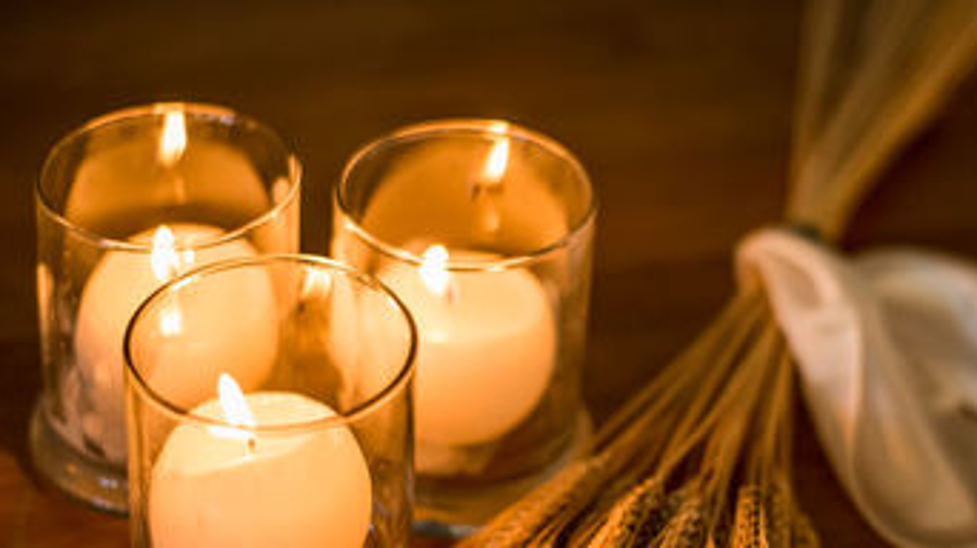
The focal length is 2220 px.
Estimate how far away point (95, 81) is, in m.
0.808
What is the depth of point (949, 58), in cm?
76.9
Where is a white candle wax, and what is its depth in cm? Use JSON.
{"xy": [124, 301], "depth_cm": 61.0}
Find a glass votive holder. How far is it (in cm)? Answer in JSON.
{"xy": [269, 483], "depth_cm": 55.6}
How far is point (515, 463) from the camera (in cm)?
66.0
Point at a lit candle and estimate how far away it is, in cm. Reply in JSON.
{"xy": [258, 503], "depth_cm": 55.8}
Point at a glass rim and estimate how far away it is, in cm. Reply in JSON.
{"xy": [269, 264], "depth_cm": 58.7}
